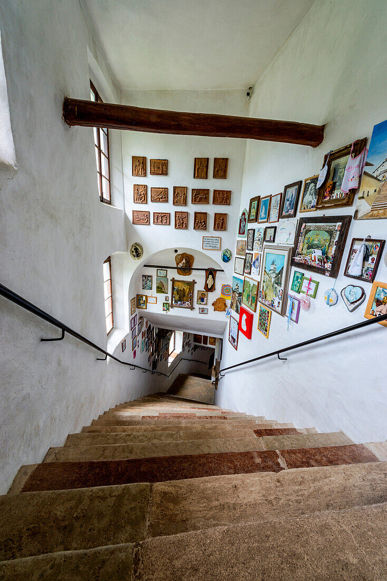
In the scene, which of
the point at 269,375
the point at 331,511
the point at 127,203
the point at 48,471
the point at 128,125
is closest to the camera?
the point at 331,511

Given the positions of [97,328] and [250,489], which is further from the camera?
[97,328]

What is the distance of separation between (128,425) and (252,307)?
217 cm

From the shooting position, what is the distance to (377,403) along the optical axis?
142 cm

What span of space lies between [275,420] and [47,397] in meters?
2.30

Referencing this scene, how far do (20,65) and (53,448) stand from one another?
257 cm

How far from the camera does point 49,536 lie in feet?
2.59

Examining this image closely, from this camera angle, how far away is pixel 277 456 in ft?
4.43

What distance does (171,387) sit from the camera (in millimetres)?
8727

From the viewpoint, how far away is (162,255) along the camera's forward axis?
199 inches

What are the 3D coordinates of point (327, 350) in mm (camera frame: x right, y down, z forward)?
(1058, 476, 1823)

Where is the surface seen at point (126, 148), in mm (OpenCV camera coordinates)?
(-1167, -2487, 4047)

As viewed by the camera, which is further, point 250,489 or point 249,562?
point 250,489

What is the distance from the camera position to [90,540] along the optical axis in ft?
2.46

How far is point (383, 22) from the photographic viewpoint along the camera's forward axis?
1.45m

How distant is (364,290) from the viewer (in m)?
1.54

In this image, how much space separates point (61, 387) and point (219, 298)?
3544 millimetres

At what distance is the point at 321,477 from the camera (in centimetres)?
105

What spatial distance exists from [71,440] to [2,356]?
3.60ft

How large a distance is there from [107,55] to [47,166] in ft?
8.56

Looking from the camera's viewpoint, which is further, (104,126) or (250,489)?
(104,126)

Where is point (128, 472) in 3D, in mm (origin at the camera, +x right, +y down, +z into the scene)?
(-337, 952, 1208)

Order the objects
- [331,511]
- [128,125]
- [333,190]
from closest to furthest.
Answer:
1. [331,511]
2. [333,190]
3. [128,125]
